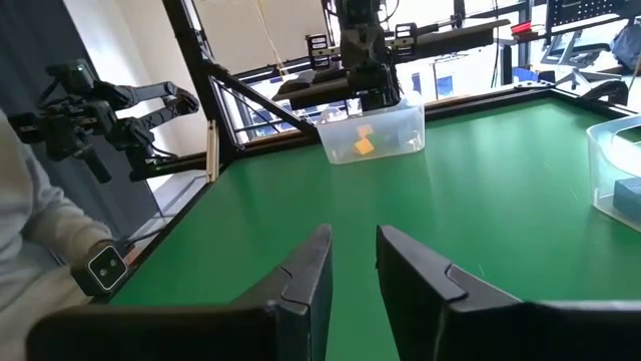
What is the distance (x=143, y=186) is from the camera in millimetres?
2665

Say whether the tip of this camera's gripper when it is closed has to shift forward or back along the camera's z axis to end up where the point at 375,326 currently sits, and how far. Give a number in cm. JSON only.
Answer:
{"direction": "forward", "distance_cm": 16.7}

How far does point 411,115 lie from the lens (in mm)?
559

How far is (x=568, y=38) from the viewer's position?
9.562ft

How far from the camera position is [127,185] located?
8.205 feet

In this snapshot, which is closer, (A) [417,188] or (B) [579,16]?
(A) [417,188]

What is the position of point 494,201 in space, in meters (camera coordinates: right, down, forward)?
(0.205, 0.023, 0.401)

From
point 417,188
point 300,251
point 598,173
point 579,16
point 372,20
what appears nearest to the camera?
point 300,251

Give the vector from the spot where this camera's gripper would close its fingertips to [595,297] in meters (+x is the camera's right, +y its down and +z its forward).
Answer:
(0.199, 0.071, 0.145)

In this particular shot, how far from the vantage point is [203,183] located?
70.4cm

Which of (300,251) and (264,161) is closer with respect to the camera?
(300,251)

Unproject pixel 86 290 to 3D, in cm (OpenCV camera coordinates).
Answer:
(-28.6, 12.8, 38.6)

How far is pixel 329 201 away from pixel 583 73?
3.505m

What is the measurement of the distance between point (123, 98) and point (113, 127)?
72 mm

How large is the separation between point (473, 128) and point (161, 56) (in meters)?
3.162

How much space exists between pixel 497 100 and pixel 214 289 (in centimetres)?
66.6

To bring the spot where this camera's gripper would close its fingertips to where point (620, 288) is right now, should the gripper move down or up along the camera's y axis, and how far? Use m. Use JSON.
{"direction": "down", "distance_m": 0.065}

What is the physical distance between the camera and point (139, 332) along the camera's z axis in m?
0.037

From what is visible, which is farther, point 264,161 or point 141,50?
point 141,50

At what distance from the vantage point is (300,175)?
0.611m

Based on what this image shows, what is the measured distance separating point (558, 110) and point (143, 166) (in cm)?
93.4

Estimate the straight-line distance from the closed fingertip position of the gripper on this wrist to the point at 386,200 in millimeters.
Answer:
360

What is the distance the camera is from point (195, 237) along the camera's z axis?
1.606 ft

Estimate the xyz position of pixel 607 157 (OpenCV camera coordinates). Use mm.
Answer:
(274, -24, 317)

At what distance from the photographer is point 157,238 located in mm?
511

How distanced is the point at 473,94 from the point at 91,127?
2.862 feet

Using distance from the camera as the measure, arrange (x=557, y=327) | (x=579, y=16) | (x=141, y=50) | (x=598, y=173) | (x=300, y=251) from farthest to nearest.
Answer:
(x=141, y=50)
(x=579, y=16)
(x=598, y=173)
(x=300, y=251)
(x=557, y=327)
